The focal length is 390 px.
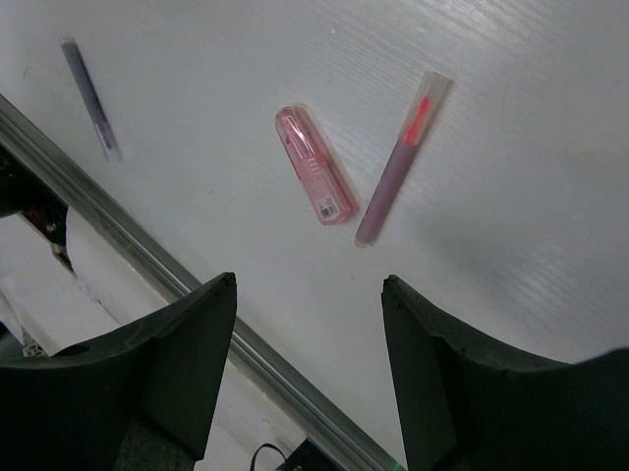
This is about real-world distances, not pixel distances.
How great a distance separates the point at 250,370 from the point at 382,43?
1.130 feet

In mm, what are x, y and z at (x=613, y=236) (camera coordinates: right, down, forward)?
(145, 2, 191)

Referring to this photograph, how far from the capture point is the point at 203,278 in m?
0.40

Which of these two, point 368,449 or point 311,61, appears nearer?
point 311,61

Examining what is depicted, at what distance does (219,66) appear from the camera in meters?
0.28

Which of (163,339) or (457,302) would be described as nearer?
(163,339)

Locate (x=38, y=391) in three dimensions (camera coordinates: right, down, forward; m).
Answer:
(-0.036, 0.020, 0.048)

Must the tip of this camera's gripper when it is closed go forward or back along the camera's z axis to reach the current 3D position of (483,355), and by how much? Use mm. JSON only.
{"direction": "back", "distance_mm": 76}

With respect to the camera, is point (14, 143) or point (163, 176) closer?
point (163, 176)

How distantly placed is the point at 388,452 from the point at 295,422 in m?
0.10

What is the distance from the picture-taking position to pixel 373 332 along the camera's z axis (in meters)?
0.30

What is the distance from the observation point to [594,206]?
7.50 inches

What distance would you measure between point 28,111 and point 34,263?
30.2 centimetres

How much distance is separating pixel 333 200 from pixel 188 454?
182 millimetres

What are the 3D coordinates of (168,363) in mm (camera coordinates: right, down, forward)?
(-35, 29, 86)

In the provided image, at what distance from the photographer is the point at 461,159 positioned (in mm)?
216

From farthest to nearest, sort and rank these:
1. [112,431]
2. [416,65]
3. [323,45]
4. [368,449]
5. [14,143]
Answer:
[14,143]
[368,449]
[323,45]
[416,65]
[112,431]

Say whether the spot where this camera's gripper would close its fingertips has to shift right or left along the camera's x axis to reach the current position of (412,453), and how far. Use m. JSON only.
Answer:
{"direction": "right", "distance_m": 0.029}

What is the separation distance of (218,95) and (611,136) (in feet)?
0.82

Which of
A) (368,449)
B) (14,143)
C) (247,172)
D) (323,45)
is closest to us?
(323,45)

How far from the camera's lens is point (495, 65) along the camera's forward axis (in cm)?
19.0

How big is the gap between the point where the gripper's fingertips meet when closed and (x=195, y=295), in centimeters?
4.6

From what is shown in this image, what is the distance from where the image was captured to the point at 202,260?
385mm

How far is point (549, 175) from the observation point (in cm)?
19.6

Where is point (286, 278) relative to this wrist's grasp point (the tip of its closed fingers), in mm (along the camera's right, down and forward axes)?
(-25, 20, 180)

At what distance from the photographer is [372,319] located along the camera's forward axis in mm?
296

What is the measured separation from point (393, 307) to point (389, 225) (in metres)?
0.14
